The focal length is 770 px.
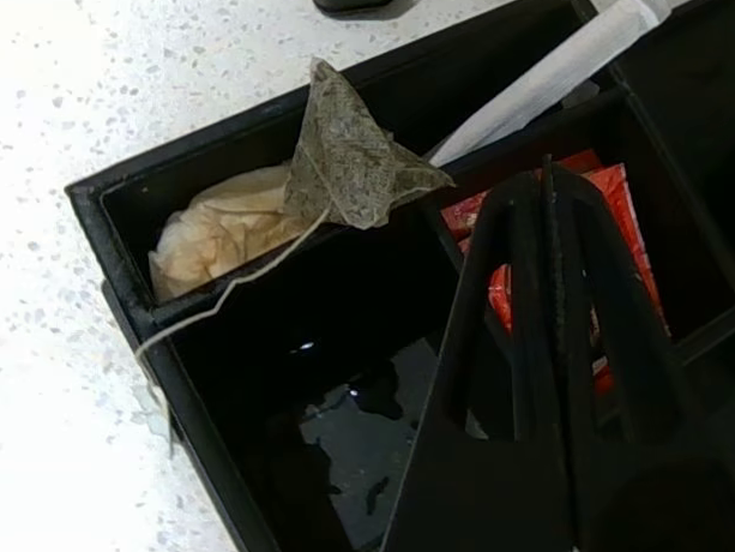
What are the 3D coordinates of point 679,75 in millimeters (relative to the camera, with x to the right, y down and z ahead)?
(142, -91, 331)

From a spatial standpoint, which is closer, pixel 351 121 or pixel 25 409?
pixel 351 121

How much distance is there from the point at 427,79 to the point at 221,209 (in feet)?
0.24

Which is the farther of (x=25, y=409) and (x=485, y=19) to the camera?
(x=25, y=409)

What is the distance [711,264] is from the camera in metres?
0.23

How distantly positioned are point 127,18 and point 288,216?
163mm

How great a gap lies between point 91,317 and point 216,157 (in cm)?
9.9

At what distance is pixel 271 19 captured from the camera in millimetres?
339

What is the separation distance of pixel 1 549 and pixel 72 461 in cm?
3.0

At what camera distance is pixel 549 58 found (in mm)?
238

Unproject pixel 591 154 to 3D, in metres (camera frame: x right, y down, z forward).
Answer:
(0.075, -0.040, 0.247)

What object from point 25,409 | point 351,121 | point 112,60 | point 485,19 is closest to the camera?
point 351,121

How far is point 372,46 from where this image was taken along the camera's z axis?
0.34 meters

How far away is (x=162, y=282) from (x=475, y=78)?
11.3 centimetres

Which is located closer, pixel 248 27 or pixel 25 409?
pixel 25 409

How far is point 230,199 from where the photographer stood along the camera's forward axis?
222 mm

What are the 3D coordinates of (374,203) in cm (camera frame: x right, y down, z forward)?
(0.3, -1.7, 18.5)

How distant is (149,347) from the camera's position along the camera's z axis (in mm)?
196

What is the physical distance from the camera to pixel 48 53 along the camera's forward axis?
325 millimetres

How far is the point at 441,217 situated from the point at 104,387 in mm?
132

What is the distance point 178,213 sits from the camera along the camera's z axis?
21.9 cm

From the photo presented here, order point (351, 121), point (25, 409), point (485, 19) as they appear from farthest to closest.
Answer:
1. point (25, 409)
2. point (485, 19)
3. point (351, 121)

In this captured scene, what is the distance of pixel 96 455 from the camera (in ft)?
0.87
